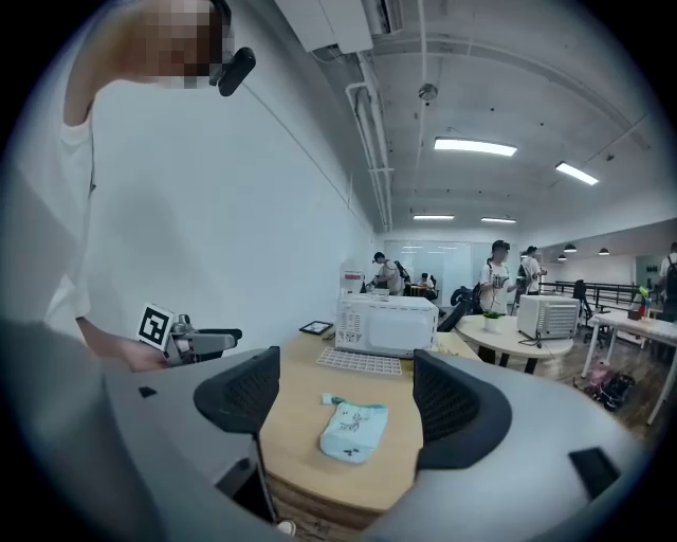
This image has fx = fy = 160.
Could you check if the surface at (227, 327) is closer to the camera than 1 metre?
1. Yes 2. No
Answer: 1.
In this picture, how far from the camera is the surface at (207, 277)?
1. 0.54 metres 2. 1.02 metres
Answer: 1.
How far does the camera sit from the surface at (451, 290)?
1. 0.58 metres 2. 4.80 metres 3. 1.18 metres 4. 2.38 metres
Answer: 2.
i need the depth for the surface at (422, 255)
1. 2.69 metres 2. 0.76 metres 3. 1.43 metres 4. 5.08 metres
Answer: 4.
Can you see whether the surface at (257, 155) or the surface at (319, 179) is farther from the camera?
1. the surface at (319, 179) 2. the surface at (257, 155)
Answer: 1.
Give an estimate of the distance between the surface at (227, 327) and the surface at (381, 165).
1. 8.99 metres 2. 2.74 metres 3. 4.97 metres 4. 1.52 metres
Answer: 2.
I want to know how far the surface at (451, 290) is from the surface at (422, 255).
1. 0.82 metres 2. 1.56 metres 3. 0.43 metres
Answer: 2.
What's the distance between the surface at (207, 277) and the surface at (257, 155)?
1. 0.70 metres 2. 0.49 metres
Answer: 1.
